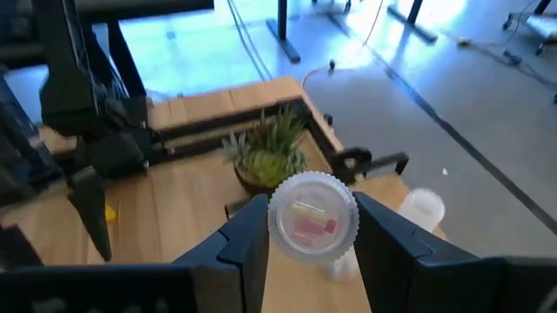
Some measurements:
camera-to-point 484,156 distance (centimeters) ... 168
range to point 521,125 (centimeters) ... 188
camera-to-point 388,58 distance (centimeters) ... 240
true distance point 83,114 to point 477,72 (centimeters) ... 277
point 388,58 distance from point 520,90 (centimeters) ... 101
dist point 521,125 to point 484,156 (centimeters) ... 49
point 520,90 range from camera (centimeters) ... 214
